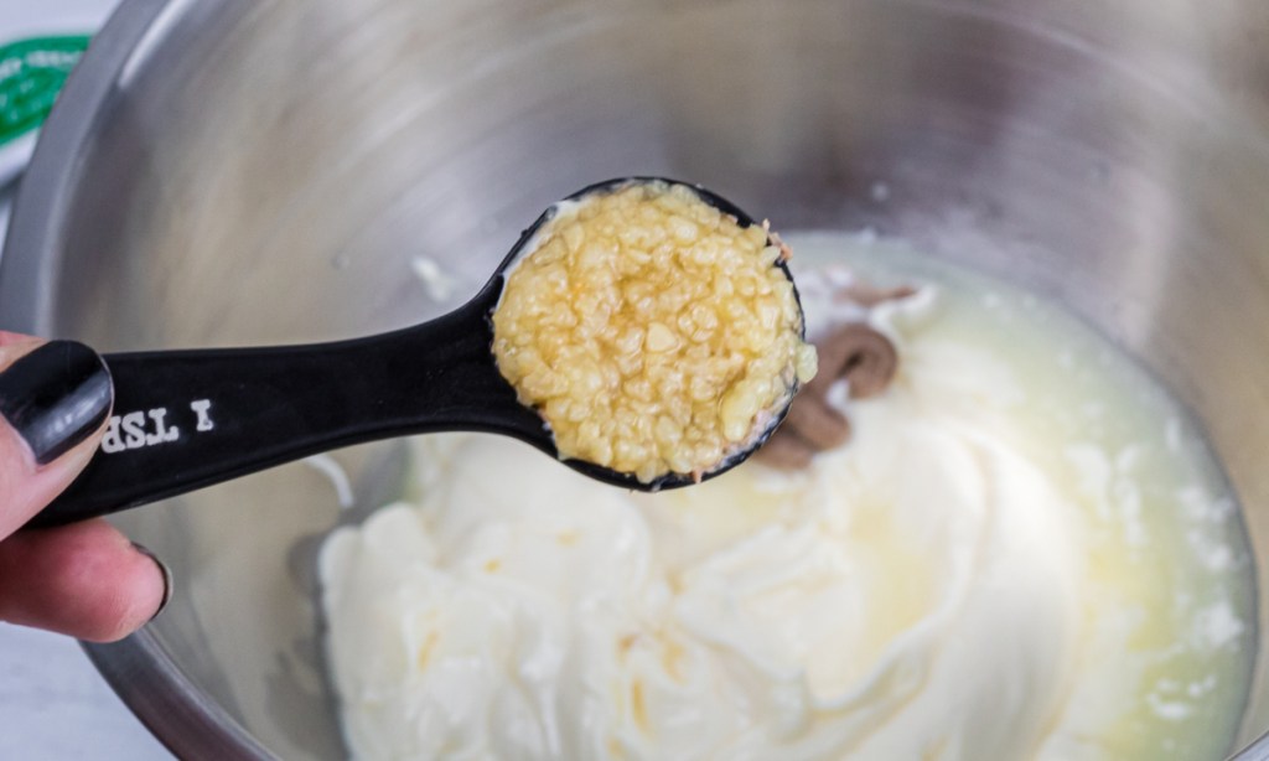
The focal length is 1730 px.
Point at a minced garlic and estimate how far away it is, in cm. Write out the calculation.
Location: (651, 331)
Edge pixels: (507, 280), (806, 379)
Size in the image = sqrt((806 - 507)^2 + (379 - 280)^2) = 315 px
Actual size ≈ 3.1 cm
Distance = focal length * actual size / size in the image = 1730 * 3.1 / 315 = 17.0 cm
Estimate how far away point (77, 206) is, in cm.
18.0
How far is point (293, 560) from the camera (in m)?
0.213
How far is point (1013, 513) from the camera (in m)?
0.221
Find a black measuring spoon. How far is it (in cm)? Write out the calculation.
Location: (321, 399)
Edge pixels: (36, 521), (785, 273)
Size in the image = sqrt((785 - 36)^2 + (521 - 273)^2) = 789 px
Actual size ≈ 7.5 cm
Distance = focal length * actual size / size in the image = 1730 * 7.5 / 789 = 16.4 cm
